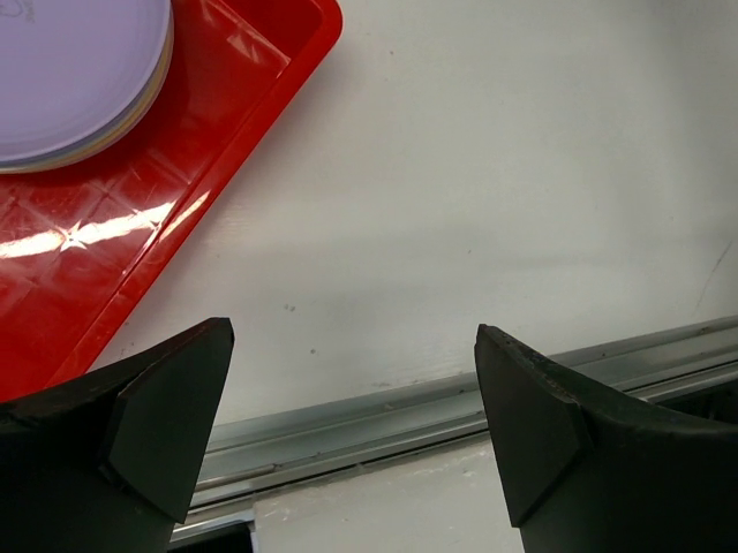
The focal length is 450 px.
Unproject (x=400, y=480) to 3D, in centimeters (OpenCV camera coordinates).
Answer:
(2.7, 17.2, 38.8)

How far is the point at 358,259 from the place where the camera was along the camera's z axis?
0.370m

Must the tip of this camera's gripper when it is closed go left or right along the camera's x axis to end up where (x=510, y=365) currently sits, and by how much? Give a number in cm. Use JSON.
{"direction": "right", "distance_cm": 4.1}

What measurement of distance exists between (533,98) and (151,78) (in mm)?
318

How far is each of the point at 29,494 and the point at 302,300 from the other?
29.5 centimetres

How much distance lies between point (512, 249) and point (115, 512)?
381 mm

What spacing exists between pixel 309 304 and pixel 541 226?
22.7 centimetres

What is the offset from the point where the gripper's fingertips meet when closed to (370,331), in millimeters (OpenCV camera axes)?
(7, 25, 228)

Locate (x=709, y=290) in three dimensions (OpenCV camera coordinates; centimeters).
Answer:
(37.5, 1.1, 49.3)

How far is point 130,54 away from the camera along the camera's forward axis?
0.257 metres

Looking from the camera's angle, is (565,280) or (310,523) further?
(565,280)

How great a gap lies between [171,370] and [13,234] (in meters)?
0.269

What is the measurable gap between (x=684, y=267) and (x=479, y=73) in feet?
1.006

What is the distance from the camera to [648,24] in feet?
1.460

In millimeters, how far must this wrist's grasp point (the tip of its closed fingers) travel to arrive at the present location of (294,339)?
218

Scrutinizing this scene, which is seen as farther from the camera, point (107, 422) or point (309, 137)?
point (309, 137)

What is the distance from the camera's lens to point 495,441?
0.125m

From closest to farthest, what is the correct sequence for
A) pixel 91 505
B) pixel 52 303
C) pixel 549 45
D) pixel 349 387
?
pixel 91 505
pixel 52 303
pixel 349 387
pixel 549 45

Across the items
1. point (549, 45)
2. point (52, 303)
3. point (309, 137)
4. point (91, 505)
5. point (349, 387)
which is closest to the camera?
point (91, 505)

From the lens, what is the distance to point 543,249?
42.3 centimetres

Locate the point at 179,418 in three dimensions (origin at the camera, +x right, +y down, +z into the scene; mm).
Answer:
(-47, 34, 112)

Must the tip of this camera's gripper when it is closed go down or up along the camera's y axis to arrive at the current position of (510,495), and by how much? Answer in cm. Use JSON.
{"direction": "down", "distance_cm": 3.7}

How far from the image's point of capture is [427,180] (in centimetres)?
38.3

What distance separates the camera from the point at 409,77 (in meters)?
0.373

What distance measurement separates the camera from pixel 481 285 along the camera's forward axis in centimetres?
40.6

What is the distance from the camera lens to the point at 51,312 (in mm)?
302

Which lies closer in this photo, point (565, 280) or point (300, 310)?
point (300, 310)
